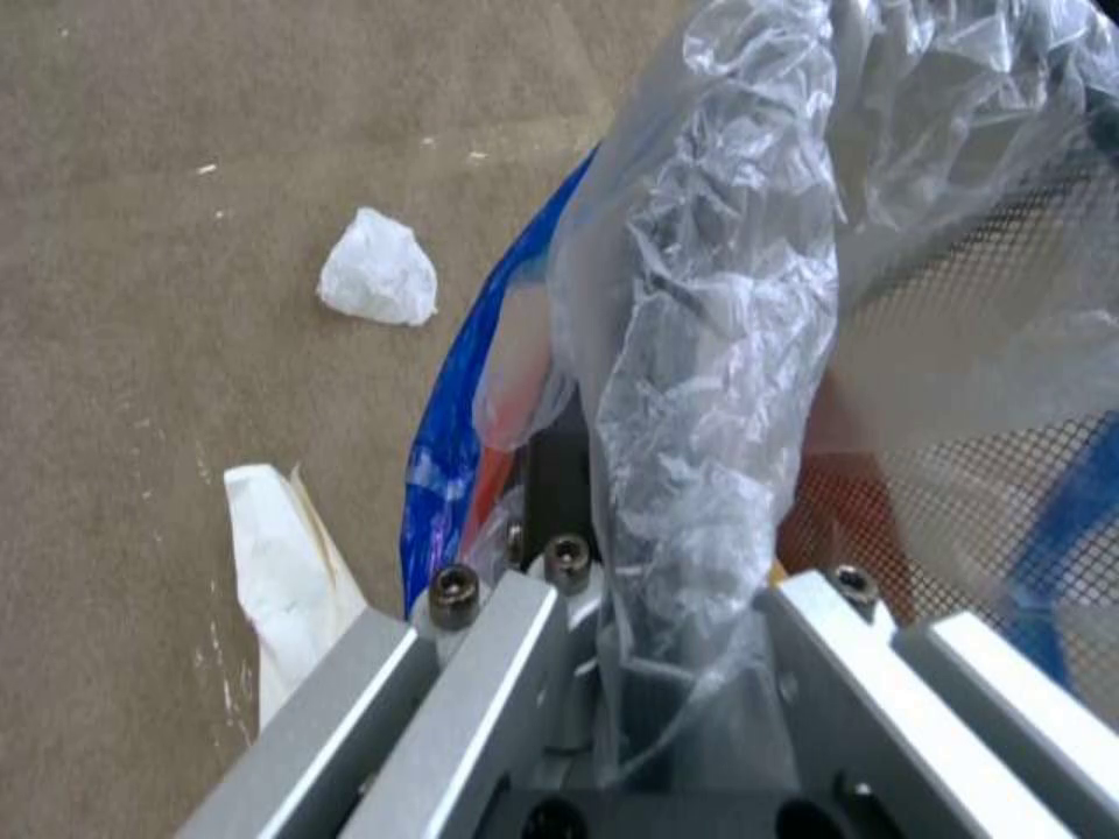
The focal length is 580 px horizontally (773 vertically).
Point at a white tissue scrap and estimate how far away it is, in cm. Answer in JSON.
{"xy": [379, 275], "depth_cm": 52.3}
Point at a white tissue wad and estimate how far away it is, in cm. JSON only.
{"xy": [301, 598], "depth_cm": 38.3}
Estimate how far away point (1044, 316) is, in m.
0.170
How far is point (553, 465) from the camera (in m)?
0.119
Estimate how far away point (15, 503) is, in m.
0.378
